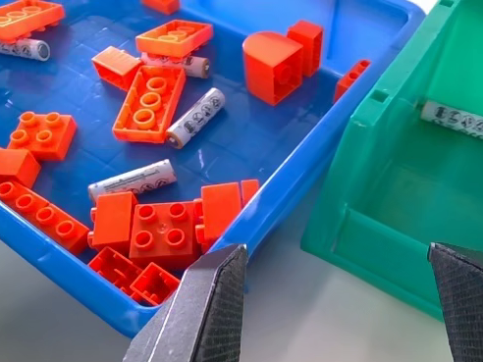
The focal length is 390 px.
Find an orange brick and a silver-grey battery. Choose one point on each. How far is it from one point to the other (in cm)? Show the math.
Orange brick: pixel (46, 134), depth ~ 23.0 cm
Silver-grey battery: pixel (192, 122), depth ~ 24.1 cm
Gap in the image plane ~ 8.7 cm
Depth gap = 24.1 - 23.0 = 1.1 cm
Distance = sqrt(gap in the image plane**2 + depth gap**2) = sqrt(8.7**2 + 1.1**2) = 8.8 cm
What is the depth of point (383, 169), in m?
0.231
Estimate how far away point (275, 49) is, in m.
0.245
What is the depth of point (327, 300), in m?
0.194
